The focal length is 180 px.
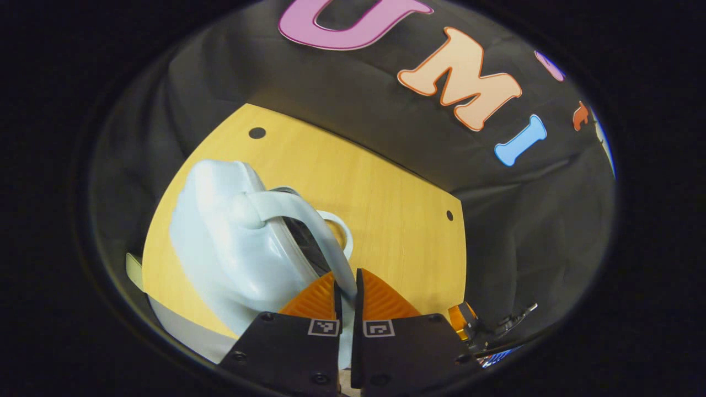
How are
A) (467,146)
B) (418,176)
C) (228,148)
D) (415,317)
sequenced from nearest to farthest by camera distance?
1. (415,317)
2. (228,148)
3. (467,146)
4. (418,176)

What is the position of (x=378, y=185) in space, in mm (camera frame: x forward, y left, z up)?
(608, -88, 65)

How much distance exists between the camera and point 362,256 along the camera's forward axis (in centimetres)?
47.1

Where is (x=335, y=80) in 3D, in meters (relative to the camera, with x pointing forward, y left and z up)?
(0.353, 0.045, 0.357)

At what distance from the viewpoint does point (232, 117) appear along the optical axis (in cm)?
44.2

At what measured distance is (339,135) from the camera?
1.956ft

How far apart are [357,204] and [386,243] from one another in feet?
0.539

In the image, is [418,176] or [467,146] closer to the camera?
[467,146]

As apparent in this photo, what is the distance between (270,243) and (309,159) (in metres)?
0.436

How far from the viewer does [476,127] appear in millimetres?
405

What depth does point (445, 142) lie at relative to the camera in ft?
1.660

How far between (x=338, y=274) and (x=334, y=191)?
1.373 ft

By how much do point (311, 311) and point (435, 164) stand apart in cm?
68.2

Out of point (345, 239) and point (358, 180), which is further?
point (358, 180)

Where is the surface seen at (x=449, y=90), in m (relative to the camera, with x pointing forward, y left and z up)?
(0.315, -0.247, 0.325)

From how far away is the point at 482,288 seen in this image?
624 millimetres

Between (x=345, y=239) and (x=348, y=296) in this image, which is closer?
(x=348, y=296)

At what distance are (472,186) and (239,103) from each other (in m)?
1.064

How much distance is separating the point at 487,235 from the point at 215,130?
1.257m

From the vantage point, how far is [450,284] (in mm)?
569

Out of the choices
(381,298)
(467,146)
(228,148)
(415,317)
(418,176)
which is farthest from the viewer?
(418,176)

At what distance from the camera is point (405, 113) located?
434mm

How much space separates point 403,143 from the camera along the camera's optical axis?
561mm
